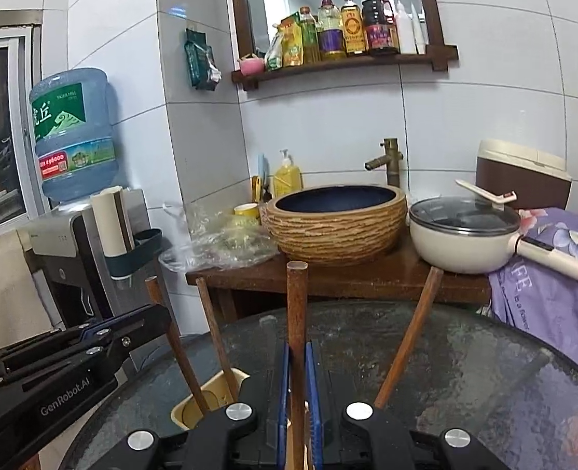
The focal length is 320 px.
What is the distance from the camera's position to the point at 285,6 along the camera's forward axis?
958 mm

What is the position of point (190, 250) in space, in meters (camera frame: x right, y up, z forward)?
(-0.285, -0.042, 0.893)

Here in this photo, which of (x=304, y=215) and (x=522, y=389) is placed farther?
(x=304, y=215)

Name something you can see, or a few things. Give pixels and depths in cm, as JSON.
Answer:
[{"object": "desk", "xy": [502, 397], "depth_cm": 31.8}]

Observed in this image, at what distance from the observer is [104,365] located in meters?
0.11

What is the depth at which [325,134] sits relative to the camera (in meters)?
1.08

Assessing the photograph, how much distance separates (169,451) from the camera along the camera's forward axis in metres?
0.06

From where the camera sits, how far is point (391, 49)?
0.80 meters

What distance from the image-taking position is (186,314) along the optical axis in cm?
104.4

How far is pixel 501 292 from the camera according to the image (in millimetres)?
576

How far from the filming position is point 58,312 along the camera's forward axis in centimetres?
89.0

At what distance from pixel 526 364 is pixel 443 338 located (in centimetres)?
15.4

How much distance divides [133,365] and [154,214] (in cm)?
48.1

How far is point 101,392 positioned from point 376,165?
92.6 cm

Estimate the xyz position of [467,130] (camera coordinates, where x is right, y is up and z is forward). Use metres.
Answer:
(0.577, 0.355, 0.892)

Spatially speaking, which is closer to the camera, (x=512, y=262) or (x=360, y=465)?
(x=360, y=465)

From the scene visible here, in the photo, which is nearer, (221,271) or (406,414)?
(406,414)

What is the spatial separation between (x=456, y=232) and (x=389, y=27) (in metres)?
0.64
